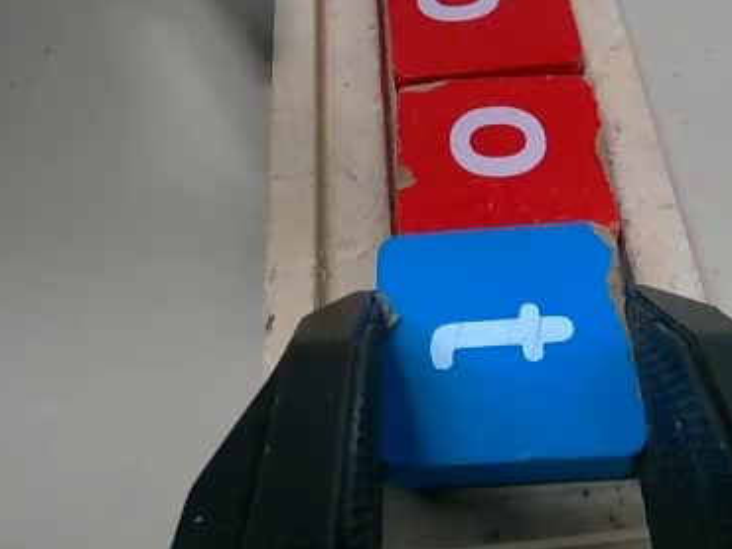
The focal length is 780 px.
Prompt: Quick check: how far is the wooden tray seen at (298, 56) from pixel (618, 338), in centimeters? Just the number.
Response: 7.6

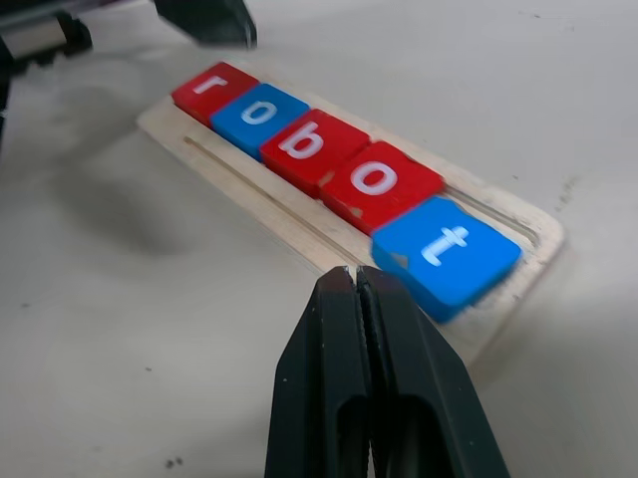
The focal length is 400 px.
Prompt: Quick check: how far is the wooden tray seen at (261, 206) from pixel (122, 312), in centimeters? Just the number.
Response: 5.9

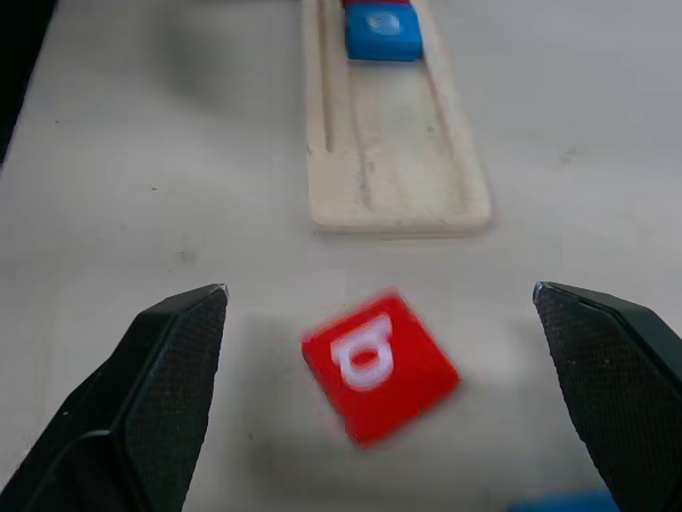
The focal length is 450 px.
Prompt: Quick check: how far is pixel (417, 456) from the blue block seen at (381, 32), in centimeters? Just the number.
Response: 16.3

